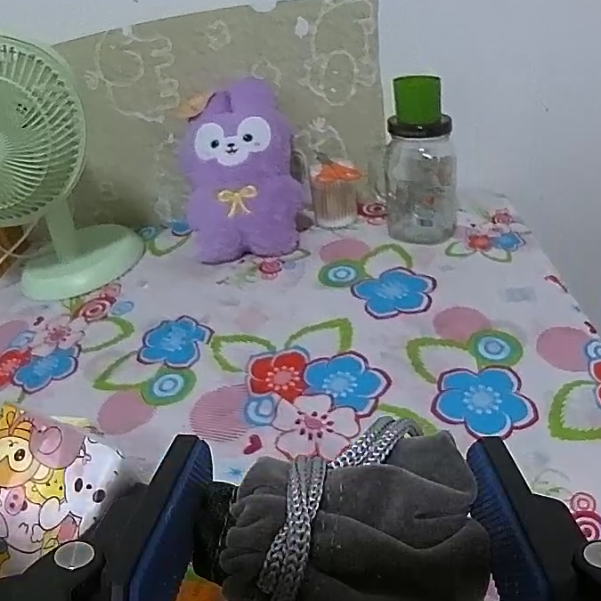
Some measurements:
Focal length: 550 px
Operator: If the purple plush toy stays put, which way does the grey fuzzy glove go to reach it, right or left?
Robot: left
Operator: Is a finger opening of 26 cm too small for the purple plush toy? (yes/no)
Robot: no
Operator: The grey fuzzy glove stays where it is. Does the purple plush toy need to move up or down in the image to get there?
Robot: down
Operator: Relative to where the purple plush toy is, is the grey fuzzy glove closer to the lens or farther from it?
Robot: closer
